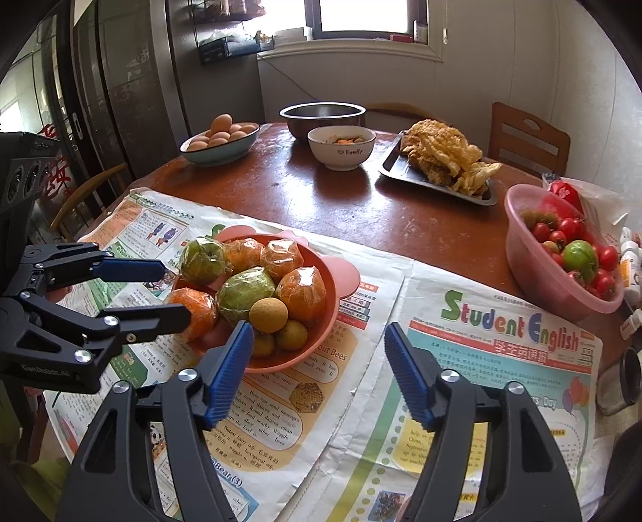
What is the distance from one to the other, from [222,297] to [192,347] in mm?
47

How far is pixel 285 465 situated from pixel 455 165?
42.0 centimetres

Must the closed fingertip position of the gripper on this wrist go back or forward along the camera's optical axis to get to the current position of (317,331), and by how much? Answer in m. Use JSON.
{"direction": "forward", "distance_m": 0.051}

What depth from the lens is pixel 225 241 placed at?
0.24 meters

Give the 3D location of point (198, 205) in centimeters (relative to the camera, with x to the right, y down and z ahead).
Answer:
(-18.1, -9.1, 33.6)

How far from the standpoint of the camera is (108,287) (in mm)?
241

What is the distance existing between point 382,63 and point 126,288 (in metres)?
1.24

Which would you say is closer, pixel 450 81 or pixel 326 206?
pixel 326 206

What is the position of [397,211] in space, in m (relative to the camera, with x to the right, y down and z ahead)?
(0.105, -0.071, 0.311)

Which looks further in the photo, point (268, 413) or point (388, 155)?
point (388, 155)

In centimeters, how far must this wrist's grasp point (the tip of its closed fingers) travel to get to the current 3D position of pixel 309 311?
5.3

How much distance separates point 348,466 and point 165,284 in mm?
253

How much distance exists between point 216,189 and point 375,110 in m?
0.99

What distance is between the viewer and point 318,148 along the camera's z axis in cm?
36.1

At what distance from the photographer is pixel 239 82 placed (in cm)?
87.7

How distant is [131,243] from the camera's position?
301 millimetres

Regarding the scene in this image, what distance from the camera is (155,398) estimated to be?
61mm

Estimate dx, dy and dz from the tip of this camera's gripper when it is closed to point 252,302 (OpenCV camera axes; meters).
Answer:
(-0.050, -0.008, 0.050)

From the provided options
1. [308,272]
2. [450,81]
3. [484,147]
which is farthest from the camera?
[484,147]

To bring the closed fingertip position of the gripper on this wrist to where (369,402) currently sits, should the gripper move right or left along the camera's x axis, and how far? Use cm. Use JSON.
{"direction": "right", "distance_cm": 3.6}

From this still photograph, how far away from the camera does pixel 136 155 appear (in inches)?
33.87

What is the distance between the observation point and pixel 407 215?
0.30 m

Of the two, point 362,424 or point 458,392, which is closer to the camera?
point 458,392

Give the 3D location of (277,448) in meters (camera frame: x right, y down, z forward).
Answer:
(-0.028, 0.128, 0.135)

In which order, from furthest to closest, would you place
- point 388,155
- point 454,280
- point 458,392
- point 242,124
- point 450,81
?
1. point 450,81
2. point 242,124
3. point 388,155
4. point 454,280
5. point 458,392

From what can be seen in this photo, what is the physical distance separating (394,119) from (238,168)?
94.0 centimetres

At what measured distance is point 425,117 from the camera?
918mm
